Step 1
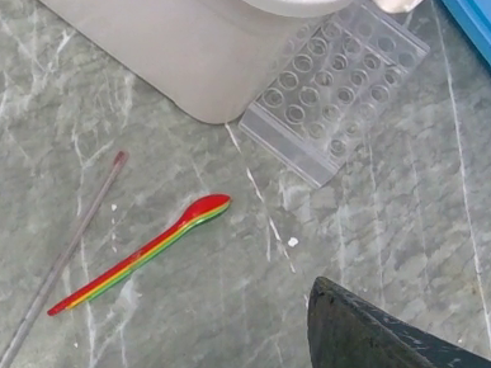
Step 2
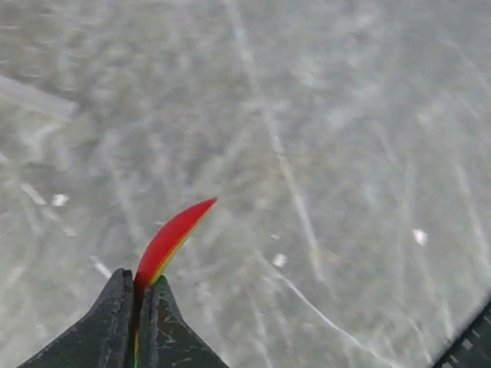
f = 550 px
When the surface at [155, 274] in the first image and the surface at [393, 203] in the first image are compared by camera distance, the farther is the surface at [393, 203] in the first image.
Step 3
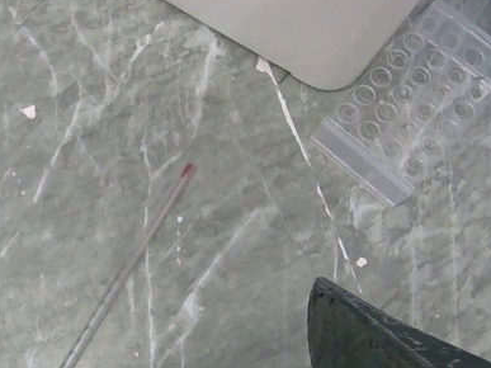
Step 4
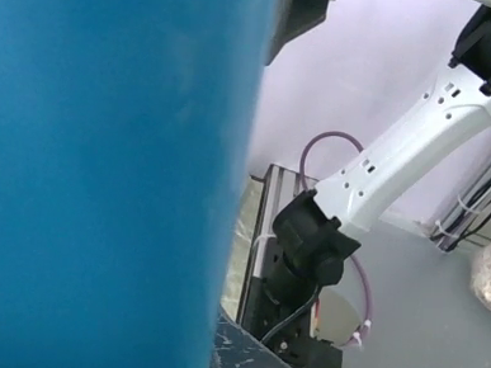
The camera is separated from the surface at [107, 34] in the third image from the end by 31.9cm.
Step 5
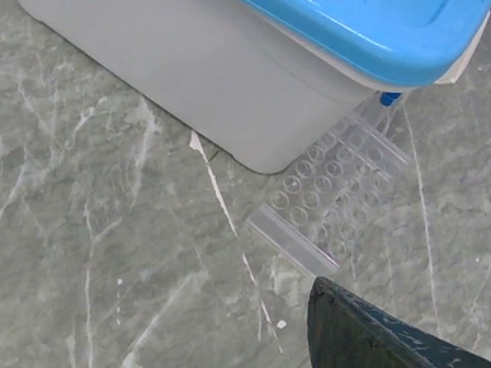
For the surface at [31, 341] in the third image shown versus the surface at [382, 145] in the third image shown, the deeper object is the surface at [382, 145] in the third image shown.
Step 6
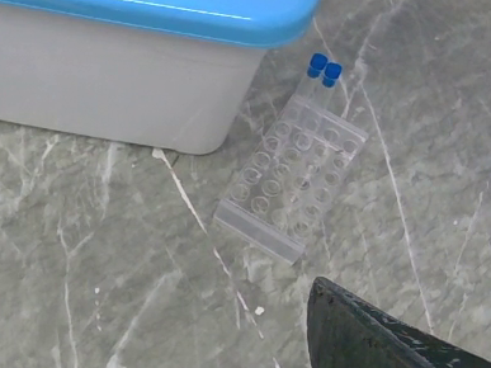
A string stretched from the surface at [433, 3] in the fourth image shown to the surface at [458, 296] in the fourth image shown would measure 41.2cm.
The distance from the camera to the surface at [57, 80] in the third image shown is 39.8cm.
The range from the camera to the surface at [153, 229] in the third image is 37.1cm.
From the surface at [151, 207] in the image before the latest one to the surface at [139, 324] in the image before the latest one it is 9.2cm.
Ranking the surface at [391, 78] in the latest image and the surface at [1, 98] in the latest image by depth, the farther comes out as the surface at [391, 78] in the latest image.
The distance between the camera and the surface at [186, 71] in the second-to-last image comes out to 39.7cm.
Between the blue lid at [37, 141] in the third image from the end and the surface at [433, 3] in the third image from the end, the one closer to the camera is the blue lid at [37, 141] in the third image from the end.
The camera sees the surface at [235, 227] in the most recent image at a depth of 44.6cm.
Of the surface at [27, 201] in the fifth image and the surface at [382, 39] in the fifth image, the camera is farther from the surface at [27, 201] in the fifth image.
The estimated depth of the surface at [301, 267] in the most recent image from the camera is 46.1cm.
